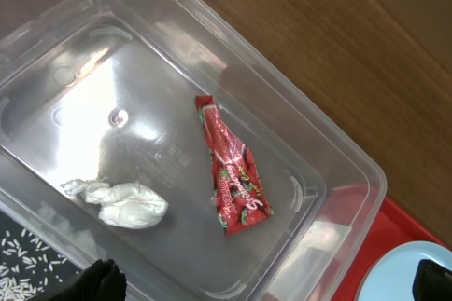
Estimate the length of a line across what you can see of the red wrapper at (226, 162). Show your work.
Actual size ≈ 13.5 cm
Edge pixels: (203, 96), (250, 227)
Size in the image = √((250 − 203)² + (227 − 96)²) = 139 px
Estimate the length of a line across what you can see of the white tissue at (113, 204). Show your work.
Actual size ≈ 3.2 cm
Edge pixels: (112, 224), (115, 185)
Size in the image = √((115 − 112)² + (224 − 185)²) = 39 px
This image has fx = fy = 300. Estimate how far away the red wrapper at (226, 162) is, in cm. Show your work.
Distance from the camera = focal length × actual size ÷ size in the image = 300 × 13.5 ÷ 139 = 29.1 cm
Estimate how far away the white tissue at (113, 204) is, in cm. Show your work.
Distance from the camera = focal length × actual size ÷ size in the image = 300 × 3.2 ÷ 39 = 24.6 cm
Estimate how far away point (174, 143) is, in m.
0.30
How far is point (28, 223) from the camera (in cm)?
17.0
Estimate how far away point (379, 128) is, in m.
0.39
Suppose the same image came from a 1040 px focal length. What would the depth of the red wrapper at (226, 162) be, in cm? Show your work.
Distance from the camera = focal length × actual size ÷ size in the image = 1040 × 13.5 ÷ 139 = 101.0 cm
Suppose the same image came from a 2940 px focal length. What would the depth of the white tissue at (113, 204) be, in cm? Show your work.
Distance from the camera = focal length × actual size ÷ size in the image = 2940 × 3.2 ÷ 39 = 241.2 cm
